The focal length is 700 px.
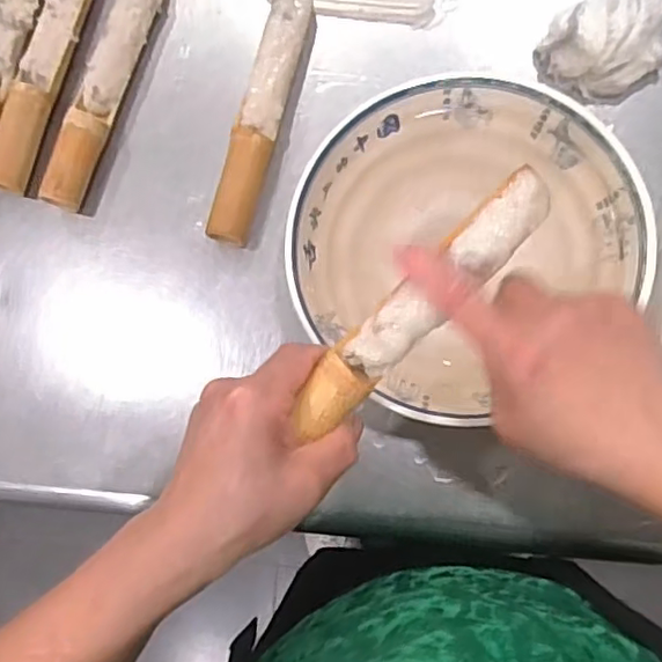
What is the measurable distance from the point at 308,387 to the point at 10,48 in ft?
1.35

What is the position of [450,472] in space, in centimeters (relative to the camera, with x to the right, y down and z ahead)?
(8.5, 10.1, 49.5)

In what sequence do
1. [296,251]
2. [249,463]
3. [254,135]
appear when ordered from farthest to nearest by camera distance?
[254,135] → [296,251] → [249,463]

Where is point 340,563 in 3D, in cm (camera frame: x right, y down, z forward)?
(1.2, 28.5, 84.9)

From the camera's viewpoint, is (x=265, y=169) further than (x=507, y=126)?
Yes

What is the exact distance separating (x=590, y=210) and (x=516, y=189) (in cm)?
14.3

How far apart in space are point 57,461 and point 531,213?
1.298ft

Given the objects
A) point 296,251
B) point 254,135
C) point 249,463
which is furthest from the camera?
point 254,135

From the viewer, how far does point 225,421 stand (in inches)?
12.49

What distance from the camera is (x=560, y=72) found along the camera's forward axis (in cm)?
52.5

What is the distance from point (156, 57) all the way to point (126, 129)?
0.06 meters

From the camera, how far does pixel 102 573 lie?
0.32 m

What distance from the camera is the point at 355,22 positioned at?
22.25 inches

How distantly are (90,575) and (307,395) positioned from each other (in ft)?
0.44

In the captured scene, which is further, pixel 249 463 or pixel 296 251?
pixel 296 251

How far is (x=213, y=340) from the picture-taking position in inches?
21.02

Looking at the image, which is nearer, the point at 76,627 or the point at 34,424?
the point at 76,627

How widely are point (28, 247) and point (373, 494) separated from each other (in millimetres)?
334

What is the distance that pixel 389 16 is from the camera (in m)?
0.57

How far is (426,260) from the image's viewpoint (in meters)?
0.34

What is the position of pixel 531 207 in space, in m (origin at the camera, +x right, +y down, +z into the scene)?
(0.097, -0.059, 0.339)

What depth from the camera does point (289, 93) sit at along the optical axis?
539 millimetres

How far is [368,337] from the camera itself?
1.133ft
